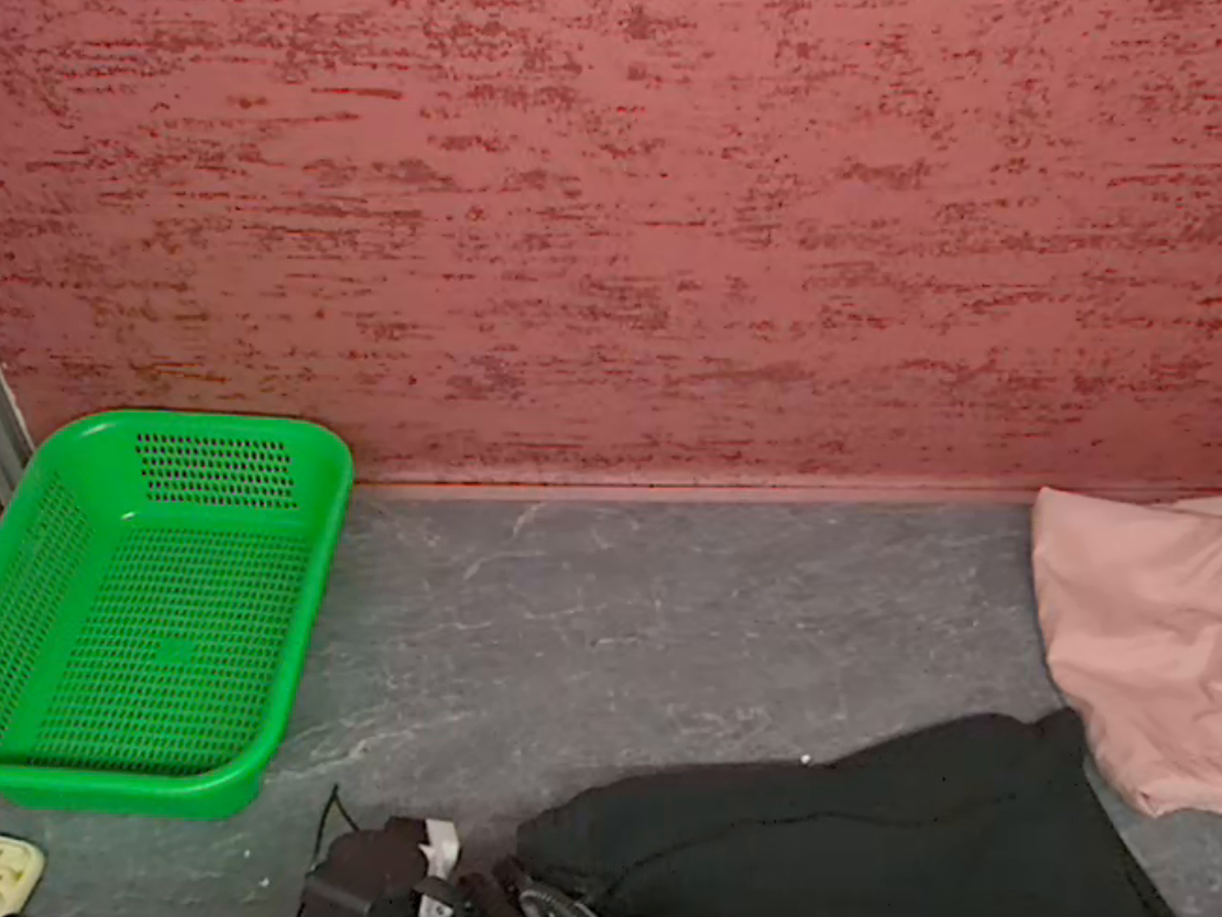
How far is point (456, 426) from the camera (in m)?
1.218
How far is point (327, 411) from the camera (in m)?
1.200
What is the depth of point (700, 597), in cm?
116.6
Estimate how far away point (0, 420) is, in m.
1.179
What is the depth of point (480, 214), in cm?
104.1
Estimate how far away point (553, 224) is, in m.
1.043
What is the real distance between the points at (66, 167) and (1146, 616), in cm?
92.4
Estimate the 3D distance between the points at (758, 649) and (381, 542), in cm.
34.9
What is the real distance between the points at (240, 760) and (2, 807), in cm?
22.3
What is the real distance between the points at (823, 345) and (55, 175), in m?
0.616
